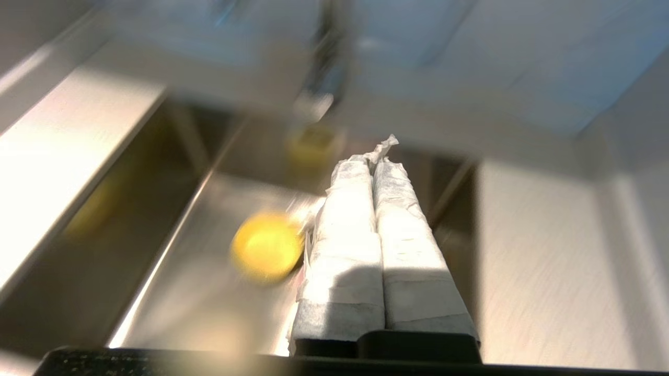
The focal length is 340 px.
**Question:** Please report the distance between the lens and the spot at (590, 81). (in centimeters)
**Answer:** 43.5

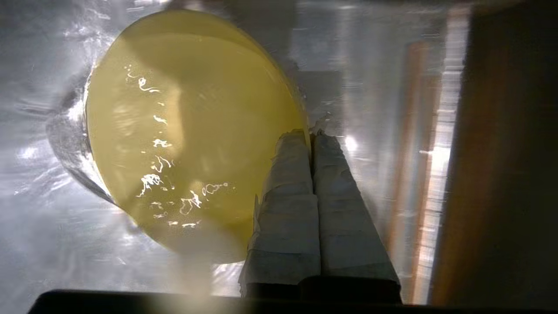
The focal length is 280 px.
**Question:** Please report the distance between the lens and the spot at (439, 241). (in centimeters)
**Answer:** 25.1

